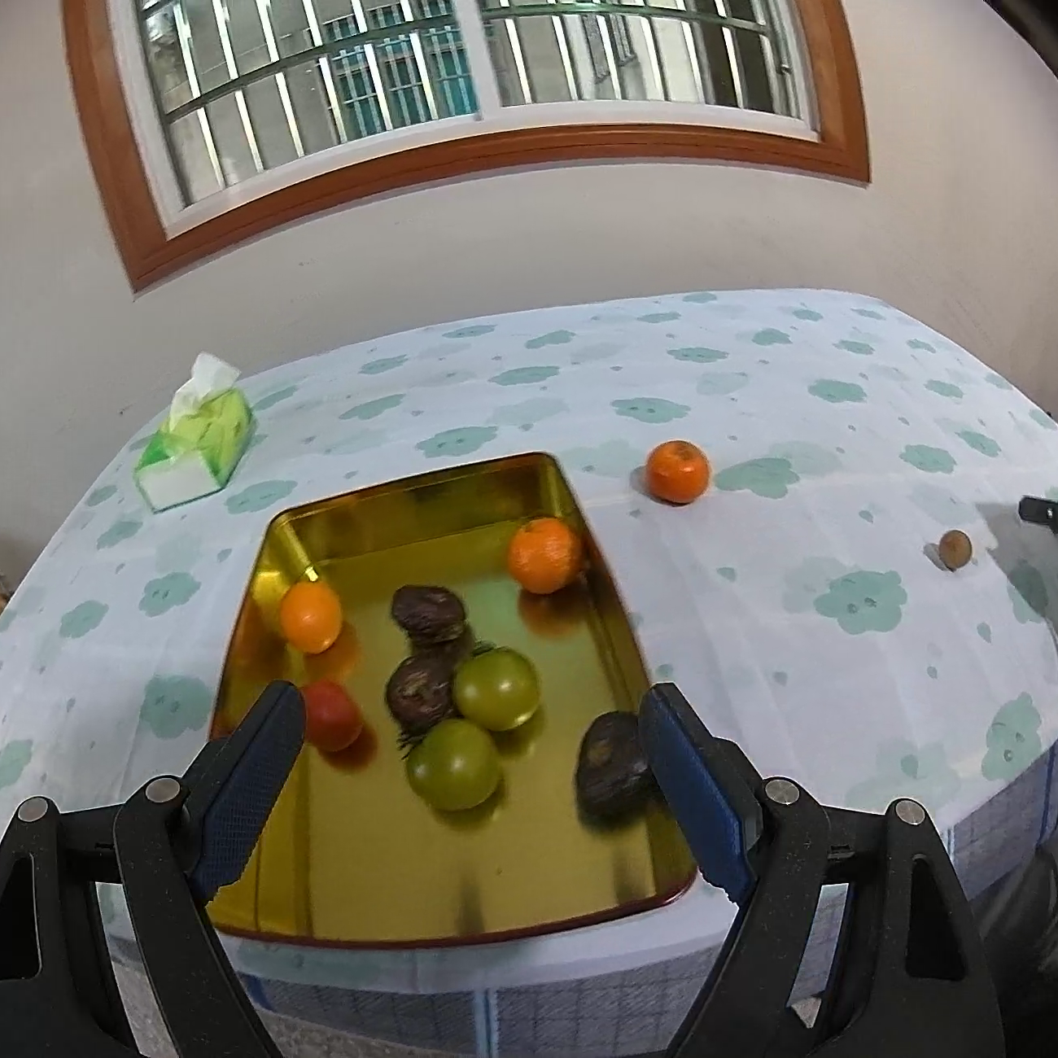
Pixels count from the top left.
Suppose two grippers wait at opposite side edges of the image. Which one, right or left, has the shorter reach to the gold tin tray at (352, 861)?
left
If your backpack had only a little room left, which would be easier to squeeze in: the orange at (542, 548) or the green tissue pack at (190, 456)?
the orange
If a vertical crop line were drawn between the green tissue pack at (190, 456) and the orange at (542, 548), which side, right or left, should you keep to retain the orange at (542, 548)?
right
If a cloth were dragged sideways across the view toward the left, which would be the final one it met, the green tissue pack at (190, 456) or the orange at (542, 548)?
the green tissue pack
If someone denied that the green tissue pack at (190, 456) is nearer the camera than the orange at (542, 548), would they be right or wrong?
right
